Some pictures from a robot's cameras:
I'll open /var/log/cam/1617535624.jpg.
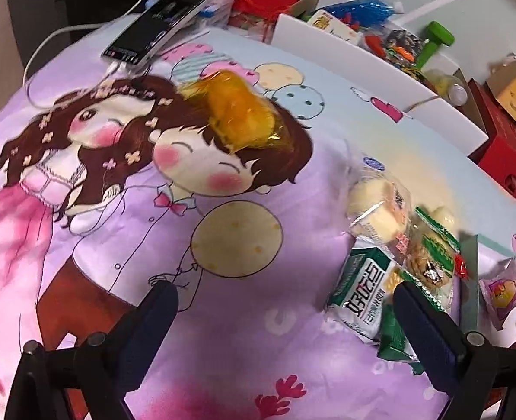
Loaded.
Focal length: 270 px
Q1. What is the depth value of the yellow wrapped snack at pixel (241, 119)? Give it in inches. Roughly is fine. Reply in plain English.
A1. I'd say 8 inches.

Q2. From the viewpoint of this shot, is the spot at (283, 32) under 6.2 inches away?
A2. no

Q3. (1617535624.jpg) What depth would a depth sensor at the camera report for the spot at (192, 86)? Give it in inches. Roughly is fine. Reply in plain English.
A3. Roughly 9 inches from the viewpoint.

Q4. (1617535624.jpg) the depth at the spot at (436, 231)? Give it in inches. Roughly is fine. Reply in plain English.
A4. 8 inches, roughly.

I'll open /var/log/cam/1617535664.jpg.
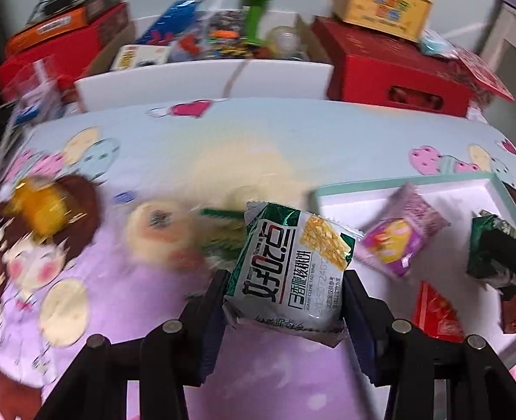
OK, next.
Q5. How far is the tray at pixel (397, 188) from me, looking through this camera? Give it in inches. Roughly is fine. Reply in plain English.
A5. 10 inches or so.

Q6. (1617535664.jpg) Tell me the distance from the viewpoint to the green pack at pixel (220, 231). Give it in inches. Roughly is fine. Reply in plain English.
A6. Somewhere near 8 inches.

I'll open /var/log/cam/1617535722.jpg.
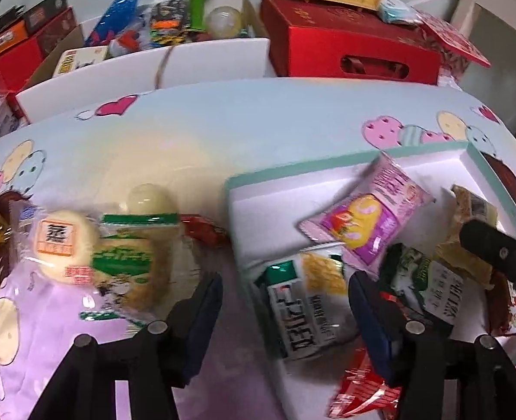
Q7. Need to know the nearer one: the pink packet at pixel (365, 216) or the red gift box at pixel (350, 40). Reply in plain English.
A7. Pretty sure it's the pink packet.

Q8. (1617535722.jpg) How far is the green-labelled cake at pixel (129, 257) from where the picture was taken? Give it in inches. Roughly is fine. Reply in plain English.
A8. I'd say 6 inches.

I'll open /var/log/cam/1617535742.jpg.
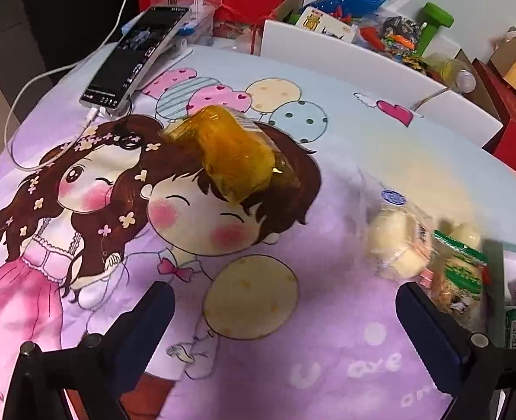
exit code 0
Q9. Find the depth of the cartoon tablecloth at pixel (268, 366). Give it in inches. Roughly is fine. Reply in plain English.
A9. Looks like 6 inches.

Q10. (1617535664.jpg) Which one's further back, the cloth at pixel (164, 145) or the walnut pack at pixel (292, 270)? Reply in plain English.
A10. The cloth is more distant.

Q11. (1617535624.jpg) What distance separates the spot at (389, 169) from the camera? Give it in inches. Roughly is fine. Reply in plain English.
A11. It's 11 inches away.

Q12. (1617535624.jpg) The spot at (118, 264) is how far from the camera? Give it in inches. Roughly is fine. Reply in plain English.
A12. Roughly 7 inches from the viewpoint.

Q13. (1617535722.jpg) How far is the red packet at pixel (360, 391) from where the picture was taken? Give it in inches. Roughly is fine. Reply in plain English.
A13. Roughly 4 inches.

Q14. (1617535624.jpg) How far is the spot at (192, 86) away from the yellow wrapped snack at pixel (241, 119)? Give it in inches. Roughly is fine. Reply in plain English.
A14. I'd say 3 inches.

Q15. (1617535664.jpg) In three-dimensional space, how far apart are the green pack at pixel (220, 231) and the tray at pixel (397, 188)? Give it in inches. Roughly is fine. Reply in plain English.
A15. Roughly 8 inches.

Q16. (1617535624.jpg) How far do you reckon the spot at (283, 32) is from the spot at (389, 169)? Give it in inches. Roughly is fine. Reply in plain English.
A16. Just about 11 inches.

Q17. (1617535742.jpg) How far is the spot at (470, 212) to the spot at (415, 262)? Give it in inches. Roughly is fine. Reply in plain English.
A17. My estimate is 6 inches.

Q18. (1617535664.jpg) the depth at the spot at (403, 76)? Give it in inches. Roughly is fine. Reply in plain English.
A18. I'd say 16 inches.

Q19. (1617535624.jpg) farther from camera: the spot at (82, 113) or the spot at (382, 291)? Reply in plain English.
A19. The spot at (82, 113) is more distant.

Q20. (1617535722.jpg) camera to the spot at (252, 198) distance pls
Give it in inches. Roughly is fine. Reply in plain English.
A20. 9 inches, roughly.

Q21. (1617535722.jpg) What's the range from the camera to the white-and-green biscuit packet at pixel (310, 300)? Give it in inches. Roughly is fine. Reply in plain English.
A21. I'd say 6 inches.

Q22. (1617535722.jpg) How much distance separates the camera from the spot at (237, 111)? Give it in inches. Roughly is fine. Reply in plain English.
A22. Approximately 11 inches.

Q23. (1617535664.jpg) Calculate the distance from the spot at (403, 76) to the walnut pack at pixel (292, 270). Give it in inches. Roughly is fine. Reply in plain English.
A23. Looks like 18 inches.

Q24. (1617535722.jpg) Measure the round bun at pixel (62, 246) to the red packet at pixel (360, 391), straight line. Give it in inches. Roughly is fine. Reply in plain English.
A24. Best guess: 8 inches.

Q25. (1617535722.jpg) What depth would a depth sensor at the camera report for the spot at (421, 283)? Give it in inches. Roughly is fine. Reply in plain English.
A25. The depth is 6 inches.

